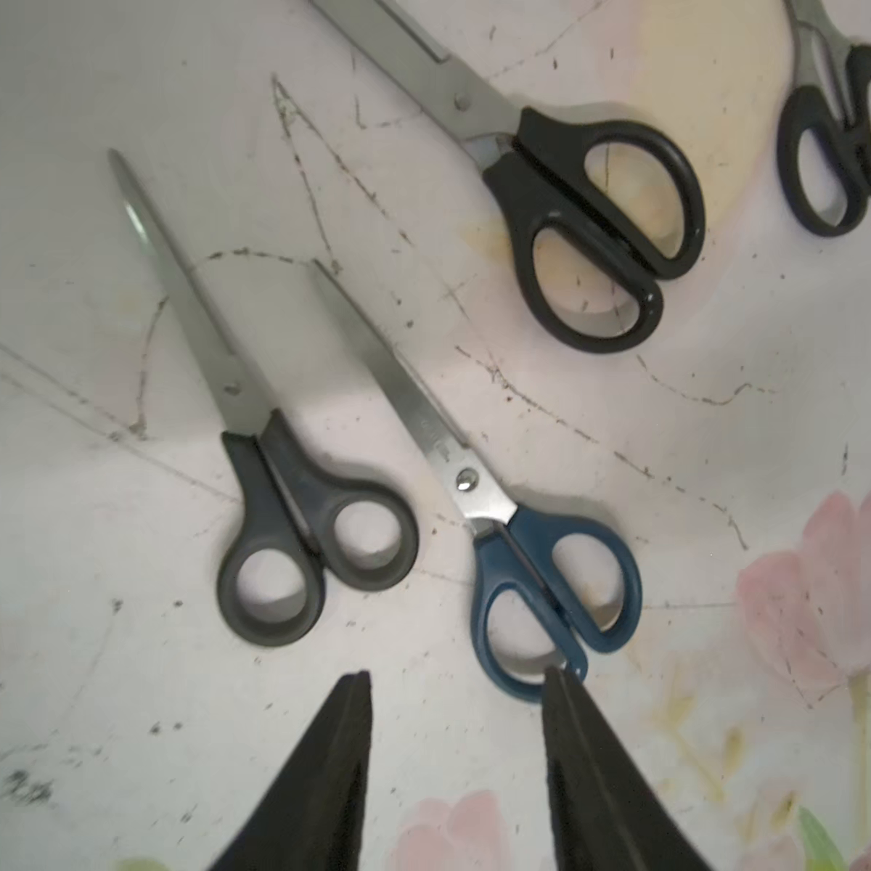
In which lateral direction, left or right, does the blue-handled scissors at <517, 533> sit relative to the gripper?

right

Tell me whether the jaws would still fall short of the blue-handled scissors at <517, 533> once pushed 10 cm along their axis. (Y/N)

N.

